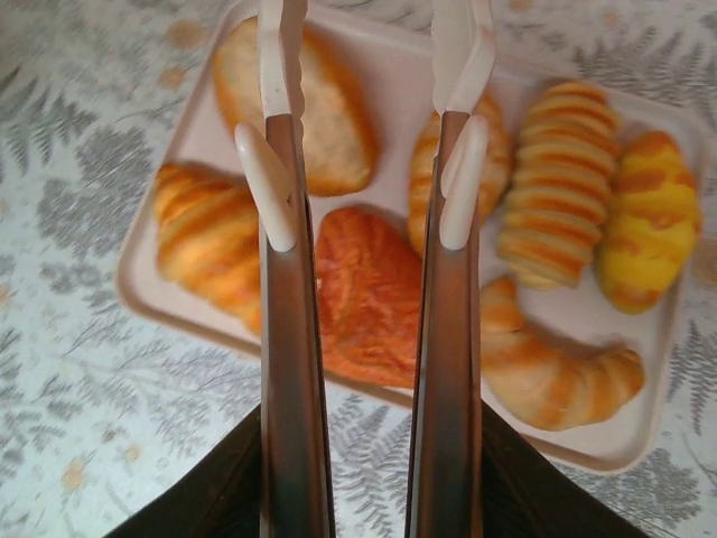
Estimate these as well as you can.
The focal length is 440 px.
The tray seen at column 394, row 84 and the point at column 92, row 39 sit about 247 mm from each other.
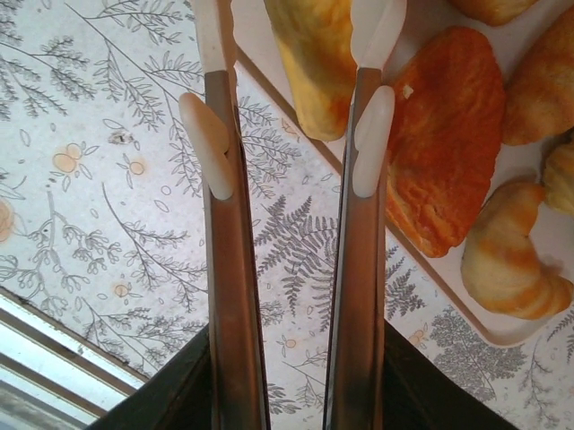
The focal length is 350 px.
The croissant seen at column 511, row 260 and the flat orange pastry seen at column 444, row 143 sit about 106 mm from each other.
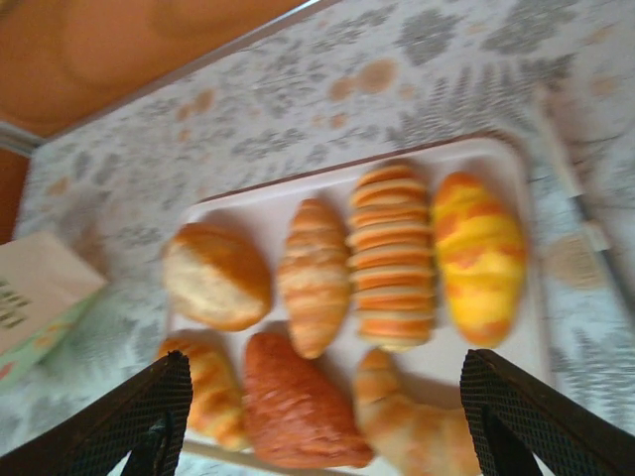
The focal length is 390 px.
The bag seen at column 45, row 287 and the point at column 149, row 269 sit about 125 mm from each other.
